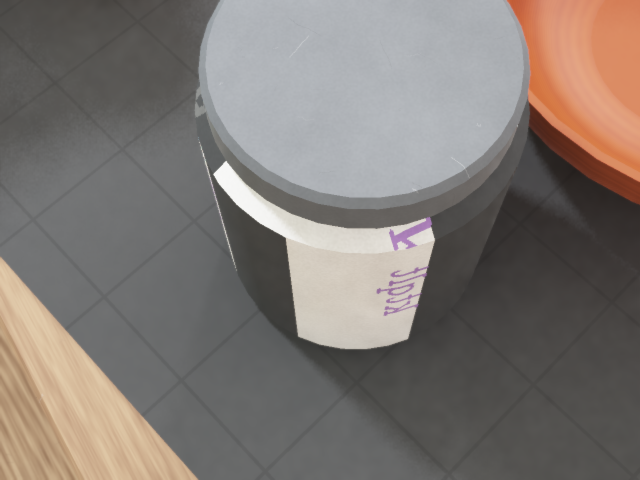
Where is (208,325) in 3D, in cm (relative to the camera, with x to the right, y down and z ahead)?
(-3.9, 3.0, 30.2)

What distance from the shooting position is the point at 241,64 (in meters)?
0.213

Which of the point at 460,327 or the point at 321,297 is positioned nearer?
the point at 321,297

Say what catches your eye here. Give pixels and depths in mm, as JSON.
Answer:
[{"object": "jar", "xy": [360, 154], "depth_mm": 203}]

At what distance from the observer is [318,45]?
21.5cm

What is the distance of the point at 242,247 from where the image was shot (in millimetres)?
252

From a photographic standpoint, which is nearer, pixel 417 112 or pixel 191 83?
pixel 417 112

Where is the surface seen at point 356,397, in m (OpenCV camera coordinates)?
(0.012, 0.053, 0.292)

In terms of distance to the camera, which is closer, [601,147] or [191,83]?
[601,147]

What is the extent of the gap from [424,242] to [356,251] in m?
0.017

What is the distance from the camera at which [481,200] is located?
218 millimetres

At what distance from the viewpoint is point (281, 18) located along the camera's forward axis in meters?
0.218

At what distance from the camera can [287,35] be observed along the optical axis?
0.216 m

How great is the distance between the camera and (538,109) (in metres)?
0.270

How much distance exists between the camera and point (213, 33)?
21.7 centimetres

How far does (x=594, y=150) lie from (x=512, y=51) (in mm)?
65

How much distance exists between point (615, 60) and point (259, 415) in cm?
19.4

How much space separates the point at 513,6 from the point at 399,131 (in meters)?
0.155
